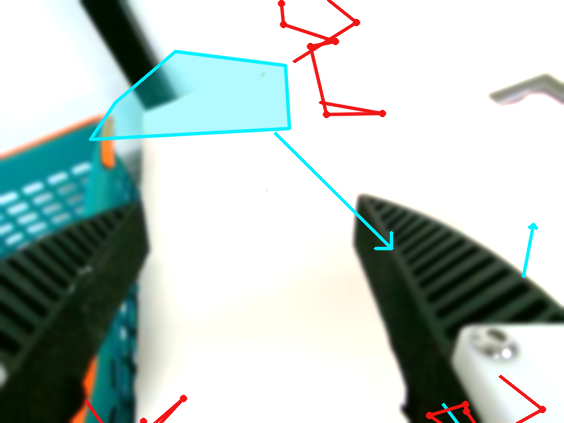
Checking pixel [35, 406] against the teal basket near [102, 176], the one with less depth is pixel [35, 406].
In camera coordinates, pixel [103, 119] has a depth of 40.9 centimeters.
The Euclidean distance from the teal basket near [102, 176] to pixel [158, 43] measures 25.4 centimeters.
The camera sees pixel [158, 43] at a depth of 49.5 centimeters.
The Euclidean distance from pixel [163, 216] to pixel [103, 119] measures 14.0 centimeters.
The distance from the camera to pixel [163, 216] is 36.7 centimeters.
